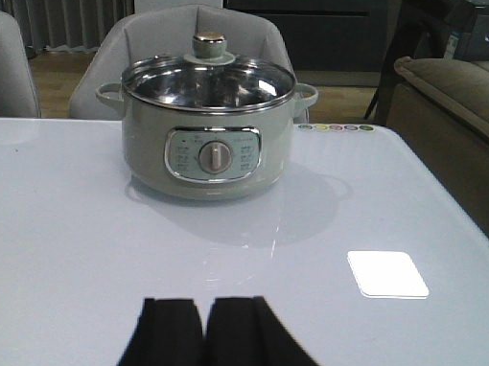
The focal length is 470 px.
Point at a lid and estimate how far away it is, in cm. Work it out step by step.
Location: (218, 81)
Edge pixels: (130, 67), (294, 78)
Size in pixels = sqrt((294 - 130)^2 + (78 - 67)^2) = 164 px
Actual size: about 23.0 cm
Depth = focal length * actual size / size in pixels = 470 * 23.0 / 164 = 65.9 cm
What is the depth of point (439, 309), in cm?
49.0
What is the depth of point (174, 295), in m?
0.489
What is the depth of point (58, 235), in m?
0.576
